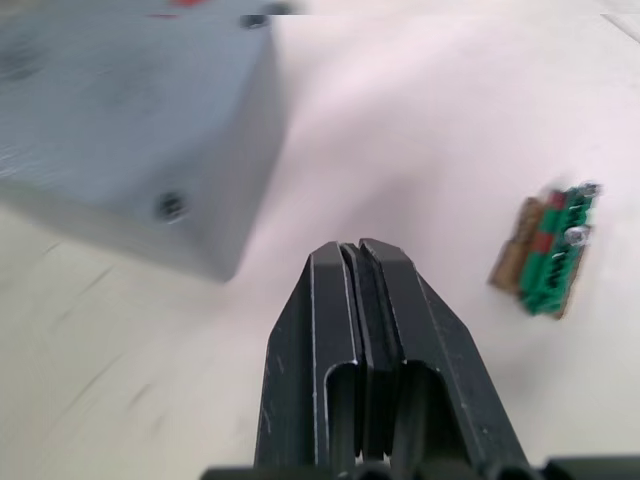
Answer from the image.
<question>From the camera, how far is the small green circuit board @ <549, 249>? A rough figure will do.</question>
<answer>13 centimeters</answer>
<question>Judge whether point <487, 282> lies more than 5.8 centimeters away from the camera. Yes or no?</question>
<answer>Yes</answer>
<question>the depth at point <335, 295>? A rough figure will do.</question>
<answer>7 centimeters</answer>
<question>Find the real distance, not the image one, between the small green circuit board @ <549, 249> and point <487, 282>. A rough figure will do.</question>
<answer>2 centimeters</answer>
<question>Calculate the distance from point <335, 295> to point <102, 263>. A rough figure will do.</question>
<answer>10 centimeters</answer>
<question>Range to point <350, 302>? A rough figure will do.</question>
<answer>7 centimeters</answer>
